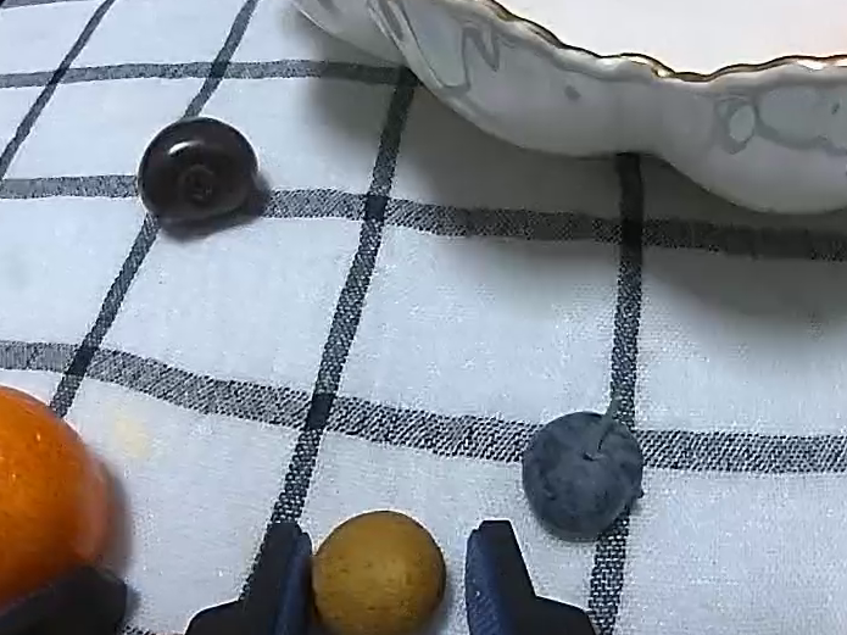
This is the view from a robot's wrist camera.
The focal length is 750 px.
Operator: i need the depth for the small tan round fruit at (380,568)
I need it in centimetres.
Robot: 11.0 centimetres
